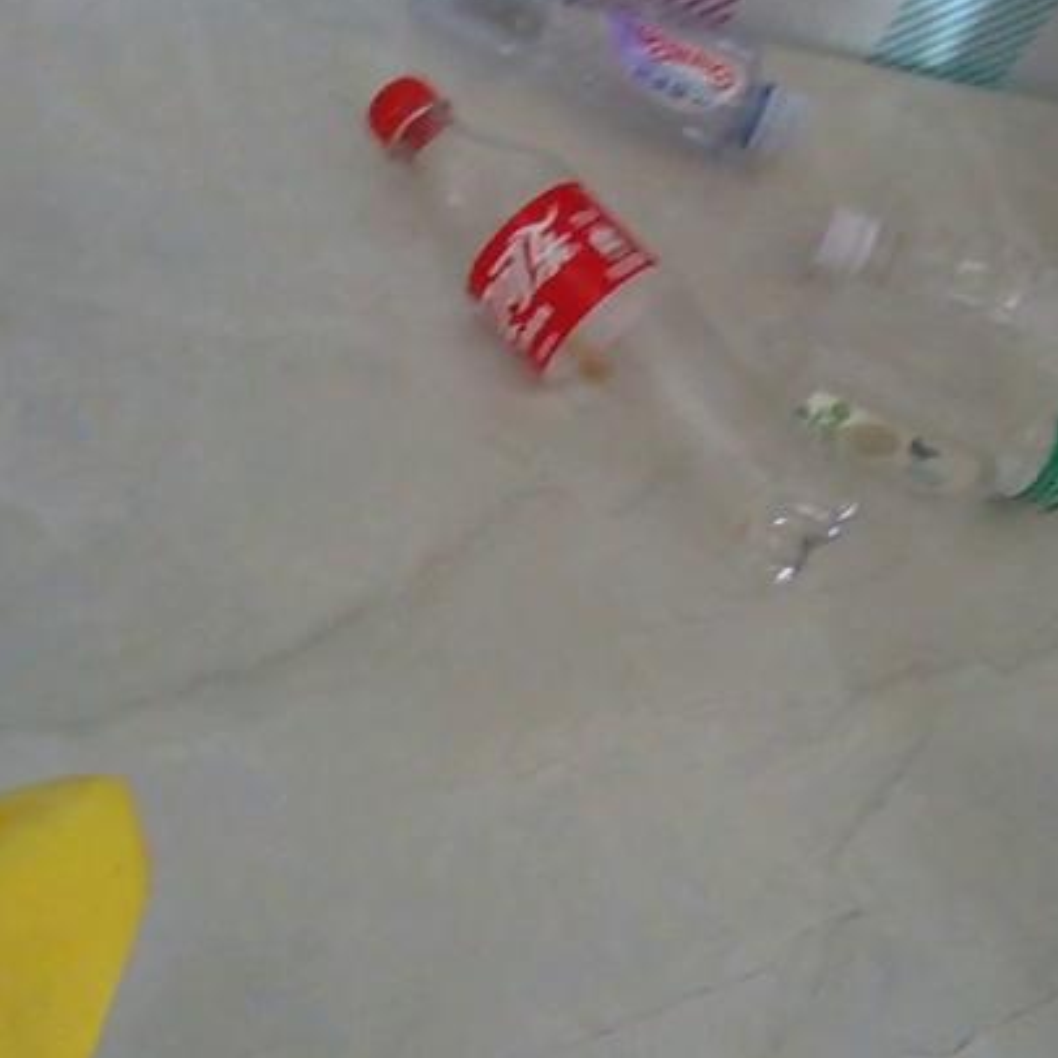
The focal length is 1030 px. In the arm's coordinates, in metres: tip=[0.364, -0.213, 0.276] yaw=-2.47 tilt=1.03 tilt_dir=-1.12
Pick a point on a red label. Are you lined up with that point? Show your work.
Red label: at (561, 256)
Going straight down, the gripper lands at: (355, 979)
Offset right in the picture ≈ 0.035 m
Offset up in the picture ≈ 0.227 m
Picture right, in the arm's axes = (cos(yaw), sin(yaw)) = (cos(-2.47), sin(-2.47)) = (-0.783, -0.622)
Picture up, in the arm's axes = (-sin(yaw), cos(yaw)) = (0.622, -0.783)
Move = offset right · picture right + offset up · picture up = 0.035 · (-0.783, -0.622) + 0.227 · (0.622, -0.783) = (0.114, -0.200) m
New position = tip + move = (0.364, -0.213) + (0.114, -0.200) = (0.478, -0.413) m
Length of the move = √(0.114² + (-0.200)²) = 0.230 m
Lined up (within 0.02 m)? 0.230 ≥ 0.02, so no
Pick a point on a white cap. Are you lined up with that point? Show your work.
White cap: at (850, 238)
Going straight down, the gripper lands at: (355, 979)
Offset right in the picture ≈ 0.168 m
Offset up in the picture ≈ 0.288 m
Picture right, in the arm's axes = (cos(yaw), sin(yaw)) = (cos(-2.47), sin(-2.47)) = (-0.783, -0.622)
Picture up, in the arm's axes = (-sin(yaw), cos(yaw)) = (0.622, -0.783)
Move = offset right · picture right + offset up · picture up = 0.168 · (-0.783, -0.622) + 0.288 · (0.622, -0.783) = (0.048, -0.330) m
New position = tip + move = (0.364, -0.213) + (0.048, -0.330) = (0.412, -0.543) m
Length of the move = √(0.048² + (-0.330)²) = 0.333 m
Lined up (within 0.02 m)? 0.333 ≥ 0.02, so no
